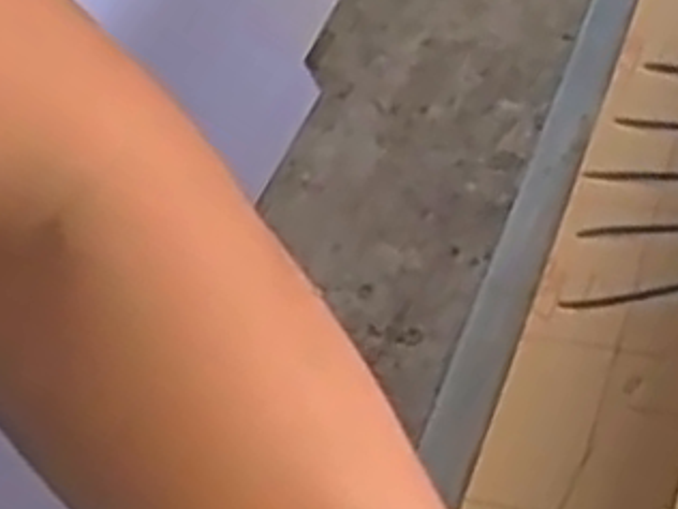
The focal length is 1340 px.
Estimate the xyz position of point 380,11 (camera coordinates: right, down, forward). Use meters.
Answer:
(0.067, -0.381, 2.123)

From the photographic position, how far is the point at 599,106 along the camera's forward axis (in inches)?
32.14

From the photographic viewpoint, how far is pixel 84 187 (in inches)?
12.60

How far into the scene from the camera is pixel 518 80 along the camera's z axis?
6.417 ft

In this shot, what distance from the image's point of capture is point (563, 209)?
771mm

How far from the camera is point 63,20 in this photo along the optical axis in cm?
33.0

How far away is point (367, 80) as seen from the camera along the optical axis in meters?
2.02

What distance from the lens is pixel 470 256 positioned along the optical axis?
5.810 ft

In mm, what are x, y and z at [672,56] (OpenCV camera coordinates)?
(209, -125, 824)

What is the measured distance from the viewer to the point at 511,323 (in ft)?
2.37

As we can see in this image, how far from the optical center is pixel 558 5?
6.631 ft
